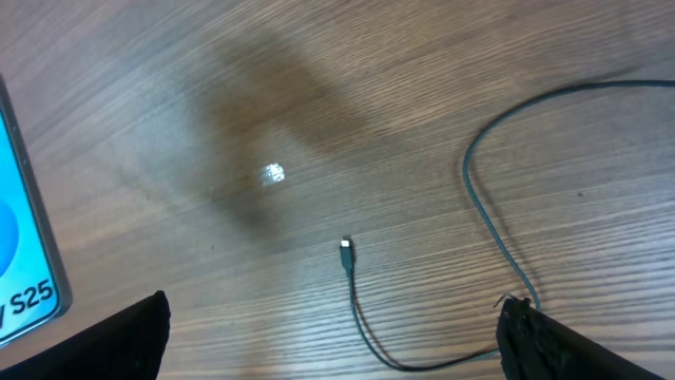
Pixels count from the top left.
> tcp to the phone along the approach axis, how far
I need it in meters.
About 0.045 meters
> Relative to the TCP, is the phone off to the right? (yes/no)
No
